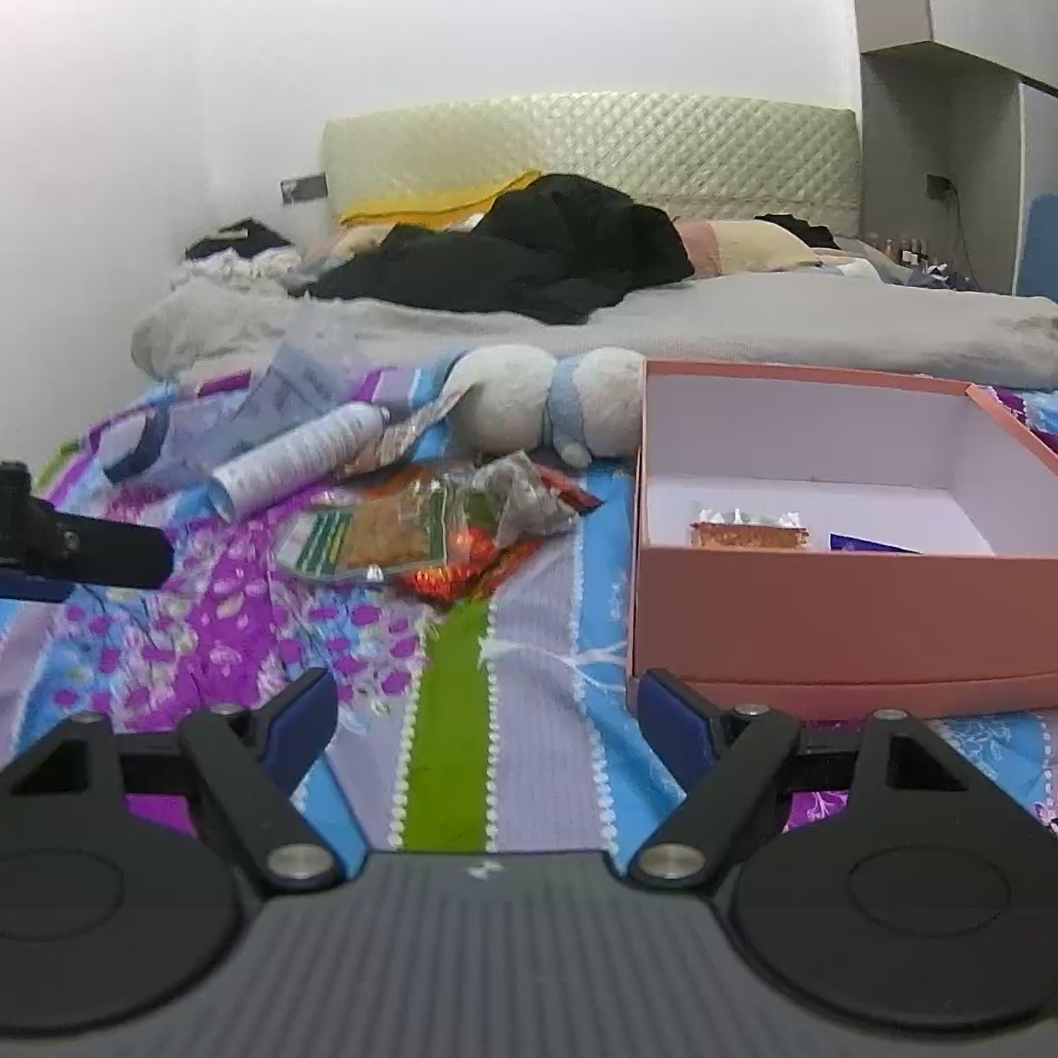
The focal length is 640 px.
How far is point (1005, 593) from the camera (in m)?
0.253
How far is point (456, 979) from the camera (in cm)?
4.1
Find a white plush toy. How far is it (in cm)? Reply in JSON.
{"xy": [579, 406], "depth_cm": 59.0}
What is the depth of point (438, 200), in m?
1.788
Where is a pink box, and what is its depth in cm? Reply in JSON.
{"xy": [1015, 590], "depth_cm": 25.1}
